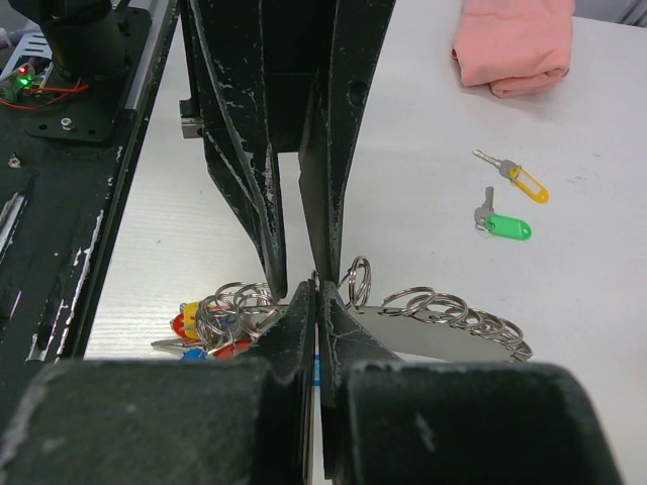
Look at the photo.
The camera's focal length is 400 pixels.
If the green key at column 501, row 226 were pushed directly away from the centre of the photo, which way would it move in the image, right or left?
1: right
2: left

1

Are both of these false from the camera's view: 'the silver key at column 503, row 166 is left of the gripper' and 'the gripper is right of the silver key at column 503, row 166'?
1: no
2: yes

2

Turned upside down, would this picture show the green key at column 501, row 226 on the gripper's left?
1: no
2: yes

2

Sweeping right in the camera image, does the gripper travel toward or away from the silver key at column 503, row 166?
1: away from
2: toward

2

